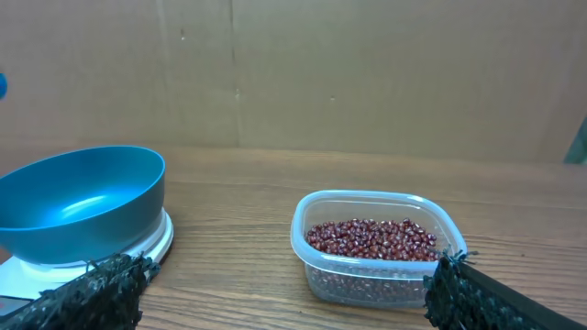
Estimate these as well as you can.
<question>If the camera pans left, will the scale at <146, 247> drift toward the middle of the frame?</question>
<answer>yes</answer>
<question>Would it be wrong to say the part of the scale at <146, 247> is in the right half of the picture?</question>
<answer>yes</answer>
